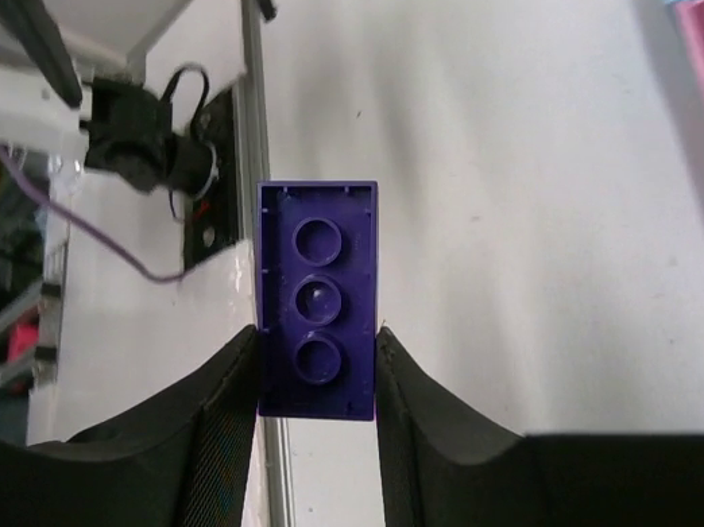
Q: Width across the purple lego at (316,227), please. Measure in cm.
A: A gripper closing on the purple lego at (316,227) needs an opening of about 3.1 cm.
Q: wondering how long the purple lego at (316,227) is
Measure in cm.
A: Judging from the image, the purple lego at (316,227) is about 6.3 cm long.
